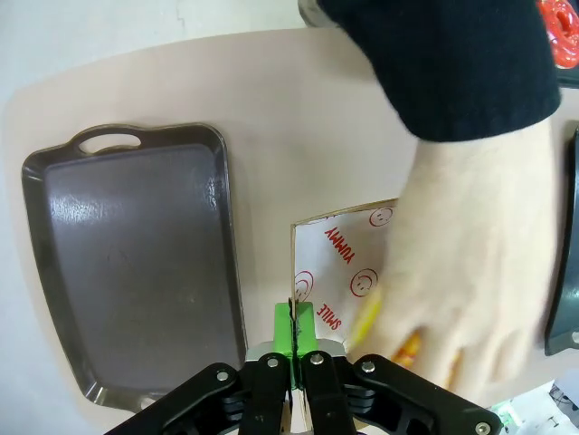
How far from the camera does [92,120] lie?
340 mm

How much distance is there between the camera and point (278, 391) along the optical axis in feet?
0.299

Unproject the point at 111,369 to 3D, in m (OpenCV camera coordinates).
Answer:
(-0.268, 0.223, 0.410)

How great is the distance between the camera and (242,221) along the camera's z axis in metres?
0.370

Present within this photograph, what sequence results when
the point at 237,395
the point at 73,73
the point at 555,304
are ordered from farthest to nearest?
the point at 555,304 → the point at 73,73 → the point at 237,395

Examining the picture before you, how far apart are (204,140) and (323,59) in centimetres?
15.9

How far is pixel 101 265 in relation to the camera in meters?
0.374

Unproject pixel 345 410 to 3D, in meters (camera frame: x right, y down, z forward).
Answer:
(0.016, 0.054, 0.082)

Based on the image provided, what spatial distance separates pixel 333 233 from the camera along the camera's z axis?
0.516 ft

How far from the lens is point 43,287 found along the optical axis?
0.356 m

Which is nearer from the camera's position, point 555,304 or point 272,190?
point 272,190

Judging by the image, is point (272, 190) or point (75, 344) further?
point (75, 344)

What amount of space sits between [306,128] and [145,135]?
0.582 feet

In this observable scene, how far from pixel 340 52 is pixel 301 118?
90mm

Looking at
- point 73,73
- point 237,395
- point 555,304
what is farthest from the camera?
point 555,304

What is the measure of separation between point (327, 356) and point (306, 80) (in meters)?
0.306

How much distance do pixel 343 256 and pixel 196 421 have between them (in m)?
0.104

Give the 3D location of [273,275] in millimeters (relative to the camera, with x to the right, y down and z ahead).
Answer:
(-18, 64, 384)

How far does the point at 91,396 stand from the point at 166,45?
52.0 centimetres

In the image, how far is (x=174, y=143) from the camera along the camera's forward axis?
1.123 feet

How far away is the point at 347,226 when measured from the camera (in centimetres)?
15.8

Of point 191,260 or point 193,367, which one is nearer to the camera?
point 191,260

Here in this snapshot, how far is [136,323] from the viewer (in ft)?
1.287
